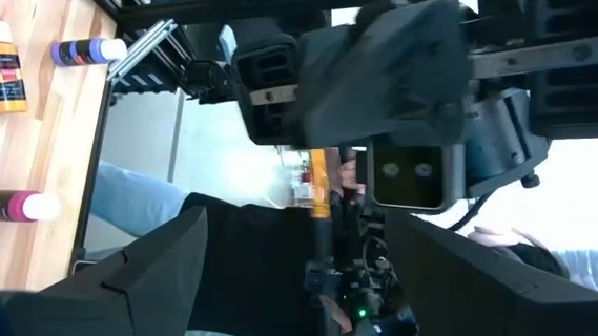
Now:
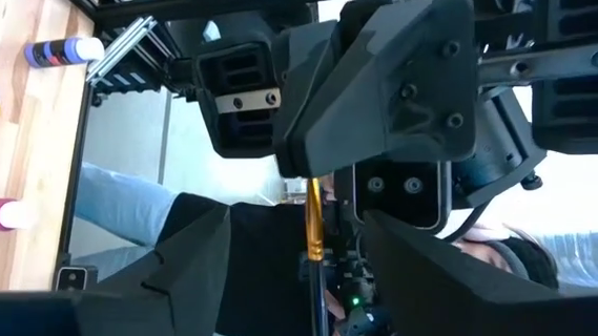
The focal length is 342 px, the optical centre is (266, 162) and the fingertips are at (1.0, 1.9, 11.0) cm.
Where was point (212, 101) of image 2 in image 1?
[247, 95]
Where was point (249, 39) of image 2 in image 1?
[279, 41]
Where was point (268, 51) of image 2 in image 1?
[295, 52]
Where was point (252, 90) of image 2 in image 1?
[281, 86]
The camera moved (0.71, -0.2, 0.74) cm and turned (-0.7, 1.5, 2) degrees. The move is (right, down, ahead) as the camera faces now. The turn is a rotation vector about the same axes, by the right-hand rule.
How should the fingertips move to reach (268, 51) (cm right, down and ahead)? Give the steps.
Match in image 1: (295, 52)
Lens distortion: small
Without the rotation = (295, 52) rotated by (0.7, -1.5, -2) degrees = (282, 47)
Disparity in x = 282 - 268 = 14 px
Pixels from centre = 282 - 266 = 16 px
Depth = (focal length · move right - pixels from centre · move ahead) / disparity = (342 · 0.71 - 16 · 0.74) / 14 = (242.82 - 11.84) / 14 = 230.98 / 14 = 16.5 cm
Right of the camera = (x - centre x) · depth / focal length = (268 - 266) · 16.5 / 342 = 0.1 cm
Down from the camera = (y - centre y) · depth / focal length = (51 - 162) · 16.5 / 342 = -5.4 cm
Offset = (right, down, depth) - fingertips = (0.1, -5.4, 16.5) - (1.0, 1.9, 11.0) = (-0.9, -7.3, 5.5) cm
Is that point where the fingertips would close? no
